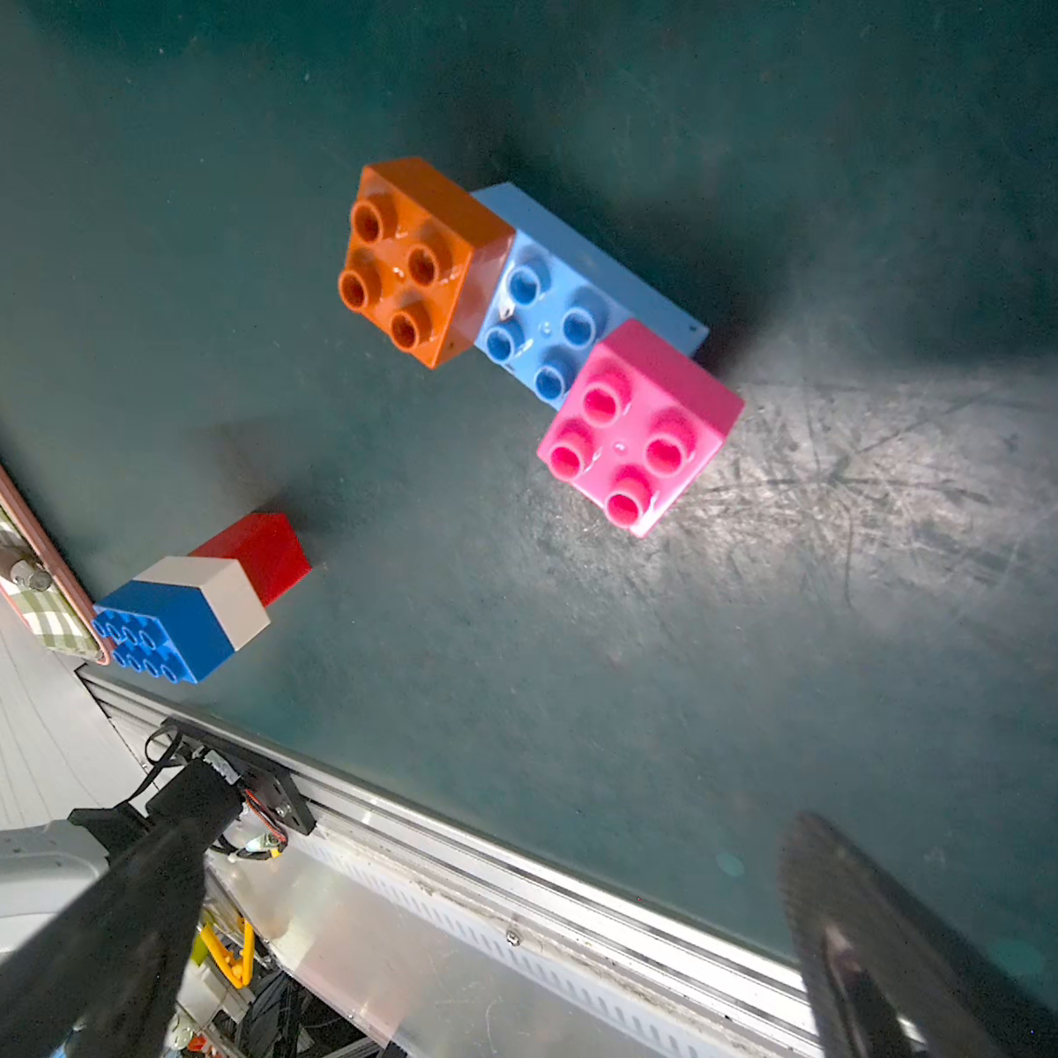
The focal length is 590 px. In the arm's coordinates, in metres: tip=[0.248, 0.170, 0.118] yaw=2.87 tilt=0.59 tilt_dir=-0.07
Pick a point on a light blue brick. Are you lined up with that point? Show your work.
Light blue brick: at (571, 304)
Going straight down, the gripper lands at: (687, 520)
Error right in the picture ≈ -0.033 m
Error up in the picture ≈ 0.057 m
Picture right, in the arm's axes = (cos(yaw), sin(yaw)) = (cos(2.87), sin(2.87)) = (-0.963, 0.268)
Picture up, in the arm's axes = (-sin(yaw), cos(yaw)) = (-0.268, -0.963)
Move = error right * picture right + error up * picture up = -0.033 * (-0.963, 0.268) + 0.057 * (-0.268, -0.963) = (0.017, -0.064) m
Goal = tip + move = (0.248, 0.170) + (0.017, -0.064) = (0.265, 0.106) m
Length of the move = sqrt(0.017^2 + (-0.064)^2) = 0.066 m
Lined up (within 0.02 m)? 0.066 >= 0.02, so no
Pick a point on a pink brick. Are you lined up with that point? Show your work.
Pink brick: at (640, 427)
Going straight down, the gripper lands at: (687, 520)
Error right in the picture ≈ -0.005 m
Error up in the picture ≈ 0.042 m
Picture right, in the arm's axes = (cos(yaw), sin(yaw)) = (cos(2.87), sin(2.87)) = (-0.963, 0.268)
Picture up, in the arm's axes = (-sin(yaw), cos(yaw)) = (-0.268, -0.963)
Move = error right * picture right + error up * picture up = -0.005 * (-0.963, 0.268) + 0.042 * (-0.268, -0.963) = (-0.006, -0.042) m
Goal = tip + move = (0.248, 0.170) + (-0.006, -0.042) = (0.242, 0.128) m
Length of the move = sqrt((-0.006)^2 + (-0.042)^2) = 0.042 m
Lined up (within 0.02 m)? 0.042 >= 0.02, so no
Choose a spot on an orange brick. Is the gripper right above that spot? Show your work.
Orange brick: at (424, 256)
Going straight down, the gripper lands at: (687, 520)
Error right in the picture ≈ -0.060 m
Error up in the picture ≈ 0.069 m
Picture right, in the arm's axes = (cos(yaw), sin(yaw)) = (cos(2.87), sin(2.87)) = (-0.963, 0.268)
Picture up, in the arm's axes = (-sin(yaw), cos(yaw)) = (-0.268, -0.963)
Move = error right * picture right + error up * picture up = -0.060 * (-0.963, 0.268) + 0.069 * (-0.268, -0.963) = (0.039, -0.083) m
Goal = tip + move = (0.248, 0.170) + (0.039, -0.083) = (0.287, 0.087) m
Length of the move = sqrt(0.039^2 + (-0.083)^2) = 0.092 m
Lined up (within 0.02 m)? 0.092 >= 0.02, so no
